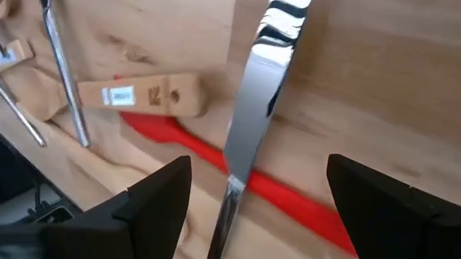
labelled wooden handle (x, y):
(144, 95)
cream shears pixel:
not in the image
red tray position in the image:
no red tray in view
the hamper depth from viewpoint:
not in frame
